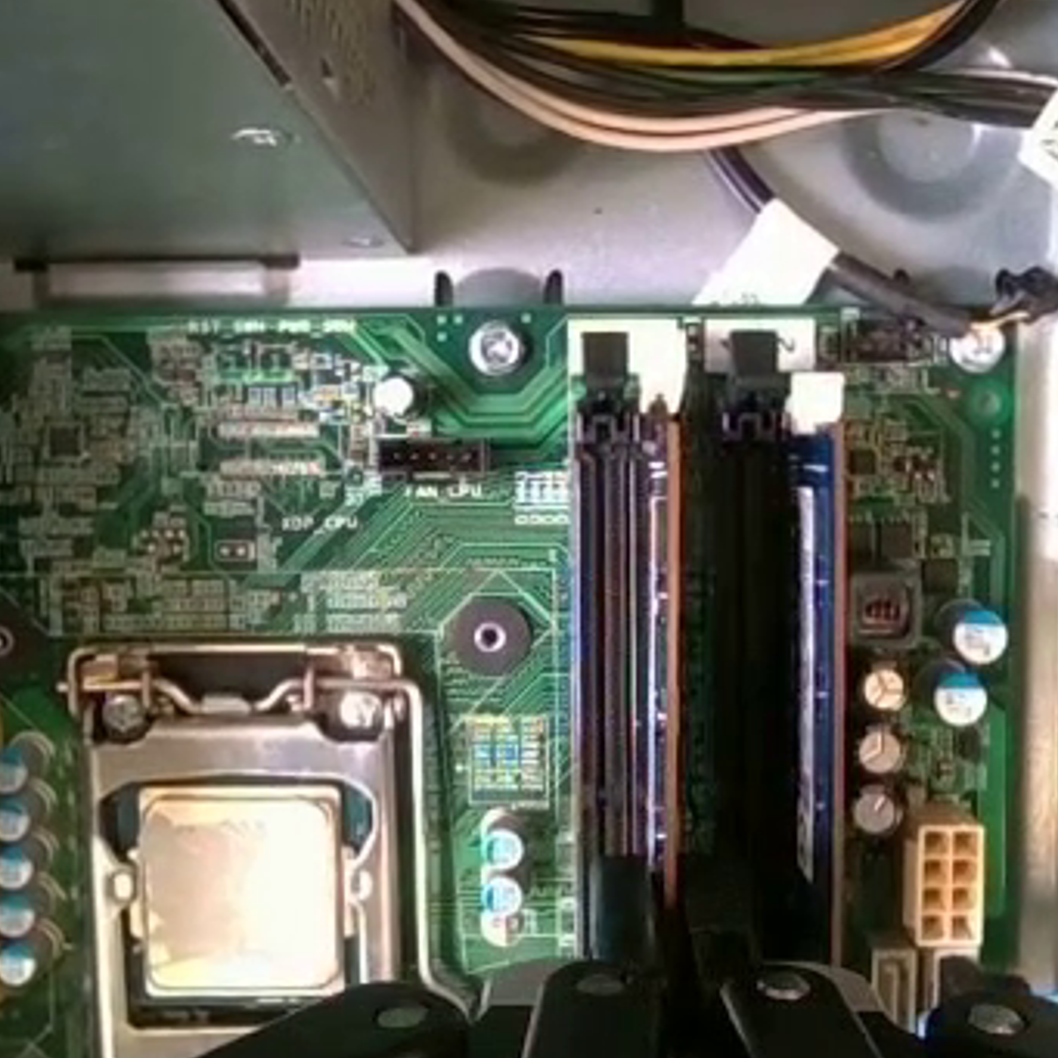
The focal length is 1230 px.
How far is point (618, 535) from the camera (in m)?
0.163
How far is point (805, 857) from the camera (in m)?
0.164
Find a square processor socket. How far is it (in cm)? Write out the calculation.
Position in the image: (240, 867)
Opposite edges: (240, 786), (240, 997)
Size in pixels = 997 - 786 = 211 px
True size ≈ 3.3 cm
Distance = focal length * true size / size in pixels = 1230 * 3.3 / 211 = 19.2 cm
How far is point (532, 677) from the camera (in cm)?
18.7
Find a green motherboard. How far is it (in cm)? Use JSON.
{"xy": [94, 690], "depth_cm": 18.4}
